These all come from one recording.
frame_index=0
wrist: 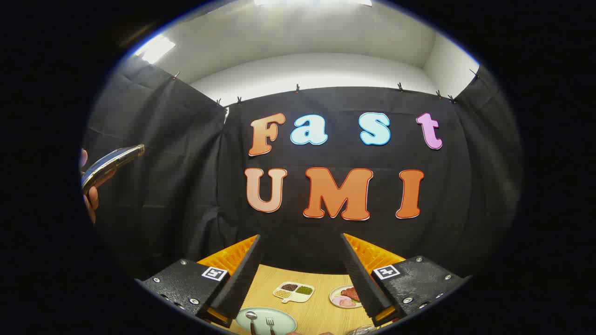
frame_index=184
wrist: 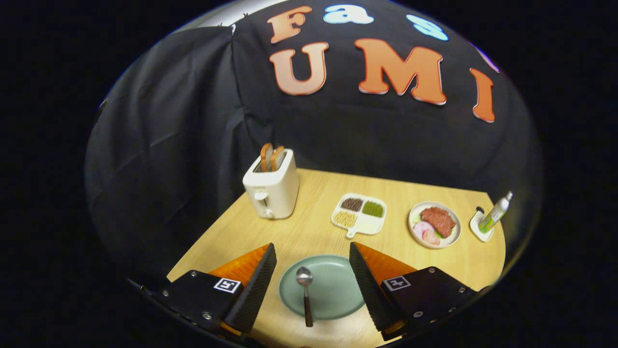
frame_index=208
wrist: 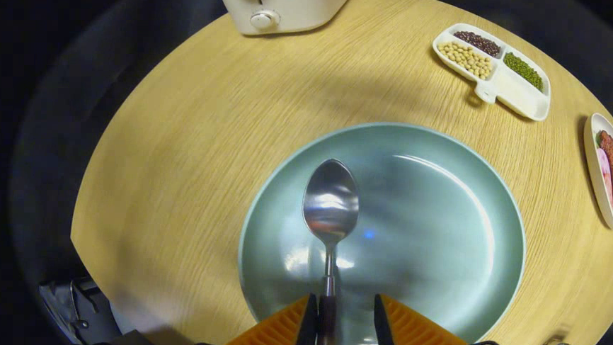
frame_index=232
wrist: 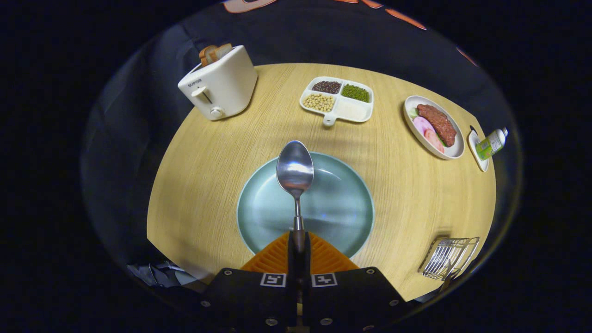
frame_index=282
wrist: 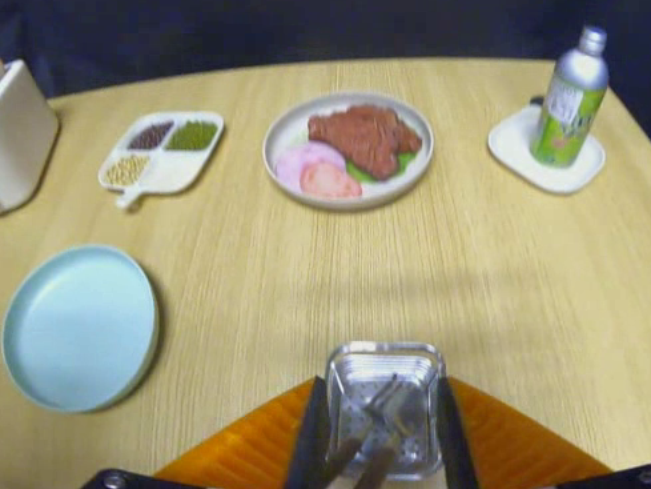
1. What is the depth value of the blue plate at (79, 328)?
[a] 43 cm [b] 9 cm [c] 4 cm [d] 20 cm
[a] 43 cm
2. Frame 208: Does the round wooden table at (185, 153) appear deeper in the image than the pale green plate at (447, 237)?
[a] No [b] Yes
[b] Yes
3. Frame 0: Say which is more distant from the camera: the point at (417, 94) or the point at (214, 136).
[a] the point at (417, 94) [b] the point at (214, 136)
[b] the point at (214, 136)
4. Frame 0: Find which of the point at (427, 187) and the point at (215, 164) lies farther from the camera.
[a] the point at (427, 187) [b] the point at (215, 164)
[b] the point at (215, 164)
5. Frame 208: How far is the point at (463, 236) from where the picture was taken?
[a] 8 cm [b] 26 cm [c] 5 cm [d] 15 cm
[d] 15 cm
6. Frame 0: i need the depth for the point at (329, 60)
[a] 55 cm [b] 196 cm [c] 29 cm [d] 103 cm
[d] 103 cm
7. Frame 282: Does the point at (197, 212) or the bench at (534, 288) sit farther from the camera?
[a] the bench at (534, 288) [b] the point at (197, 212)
[b] the point at (197, 212)
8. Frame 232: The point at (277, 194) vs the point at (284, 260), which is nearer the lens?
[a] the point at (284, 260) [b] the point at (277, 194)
[a] the point at (284, 260)
